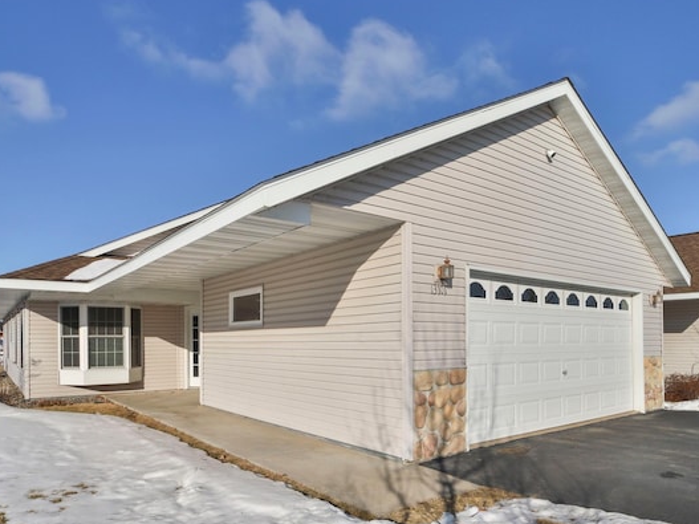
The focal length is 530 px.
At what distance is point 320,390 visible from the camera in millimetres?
7466

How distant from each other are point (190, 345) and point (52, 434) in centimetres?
598

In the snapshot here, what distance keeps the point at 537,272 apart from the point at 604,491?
367 centimetres

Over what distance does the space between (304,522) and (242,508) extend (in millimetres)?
658

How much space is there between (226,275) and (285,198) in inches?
213

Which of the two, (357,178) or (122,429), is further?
(122,429)

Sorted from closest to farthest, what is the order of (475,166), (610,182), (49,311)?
(475,166)
(610,182)
(49,311)

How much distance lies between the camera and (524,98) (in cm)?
760

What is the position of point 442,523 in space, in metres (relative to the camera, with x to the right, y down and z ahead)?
(0.74, 2.09, 4.25)

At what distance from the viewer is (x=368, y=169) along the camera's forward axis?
5762 mm

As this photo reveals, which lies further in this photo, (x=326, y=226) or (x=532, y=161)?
(x=532, y=161)

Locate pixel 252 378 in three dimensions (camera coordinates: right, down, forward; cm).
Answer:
(-172, 206, 925)

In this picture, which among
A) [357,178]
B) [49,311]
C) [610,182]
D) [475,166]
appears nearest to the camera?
[357,178]

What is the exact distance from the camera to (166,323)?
1366cm

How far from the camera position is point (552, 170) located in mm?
8709

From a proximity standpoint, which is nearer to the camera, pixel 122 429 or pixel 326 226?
pixel 326 226

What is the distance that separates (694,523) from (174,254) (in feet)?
21.2

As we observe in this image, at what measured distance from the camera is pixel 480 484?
17.5ft

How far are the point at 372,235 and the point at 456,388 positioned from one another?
2224 millimetres

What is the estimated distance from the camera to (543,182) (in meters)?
8.48

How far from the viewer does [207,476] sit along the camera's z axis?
18.0 ft

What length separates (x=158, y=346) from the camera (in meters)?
13.5

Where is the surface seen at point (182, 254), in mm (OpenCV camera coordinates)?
(-2409, -115, 7481)
